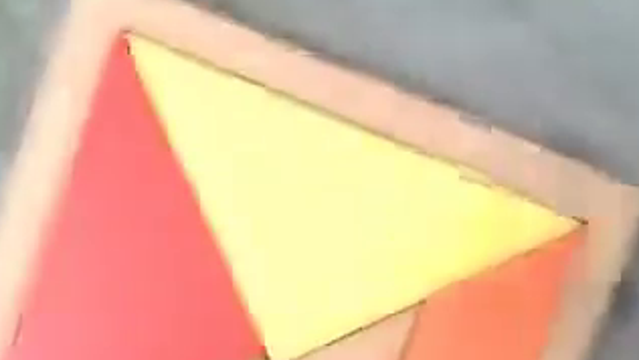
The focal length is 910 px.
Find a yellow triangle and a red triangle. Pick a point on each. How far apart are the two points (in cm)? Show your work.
Yellow triangle: pixel (340, 225), depth ≈ 18.3 cm
Red triangle: pixel (134, 320), depth ≈ 18.3 cm
Offset in the image plane ≈ 4.6 cm
Depth offset = 18.3 - 18.3 = 0.0 cm
Distance = √(offset in the image plane² + depth offset²) = √(4.6² + 0.0²) = 4.6 cm
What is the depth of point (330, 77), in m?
0.18
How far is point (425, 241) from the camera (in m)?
0.18
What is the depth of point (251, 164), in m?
0.18
